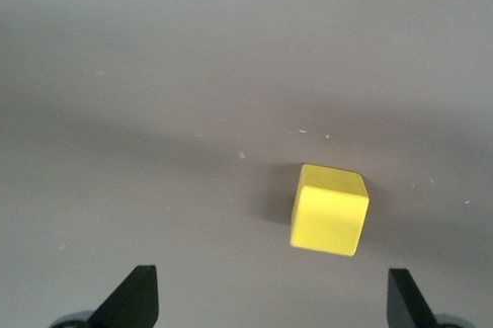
Does reaching the block mean moving the hand left or right?
right
What forward distance along the gripper's axis separates the fingertips from the block (millimetres)? Leave out the unit.
119
